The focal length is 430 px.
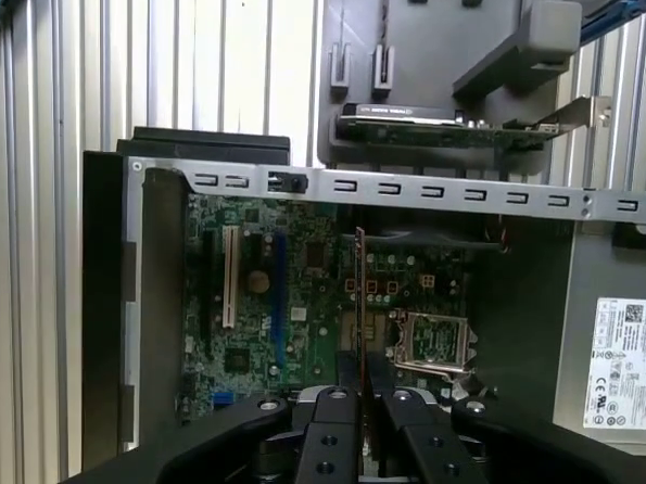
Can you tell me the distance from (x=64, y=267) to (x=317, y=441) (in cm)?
37.2

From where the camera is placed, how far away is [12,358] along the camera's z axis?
39.0cm

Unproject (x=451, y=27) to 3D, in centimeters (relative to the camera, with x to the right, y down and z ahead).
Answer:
(11.0, -18.4, 36.6)

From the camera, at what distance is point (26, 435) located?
395 mm

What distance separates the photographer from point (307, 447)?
0.089 metres

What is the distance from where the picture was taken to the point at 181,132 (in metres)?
0.246

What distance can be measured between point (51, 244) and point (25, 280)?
41 mm

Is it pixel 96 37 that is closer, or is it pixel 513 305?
pixel 513 305

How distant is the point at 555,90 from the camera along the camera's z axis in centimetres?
37.6

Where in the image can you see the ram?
(359, 298)

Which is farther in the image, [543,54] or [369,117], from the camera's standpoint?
[369,117]

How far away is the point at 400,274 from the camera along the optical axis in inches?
14.93

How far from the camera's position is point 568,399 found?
244 millimetres

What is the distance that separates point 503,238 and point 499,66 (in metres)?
0.122

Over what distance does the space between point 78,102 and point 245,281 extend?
0.695 feet

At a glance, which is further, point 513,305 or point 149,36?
point 149,36

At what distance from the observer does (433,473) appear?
0.079 meters

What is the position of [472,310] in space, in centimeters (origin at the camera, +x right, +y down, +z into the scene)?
(13.3, 6.1, 37.6)
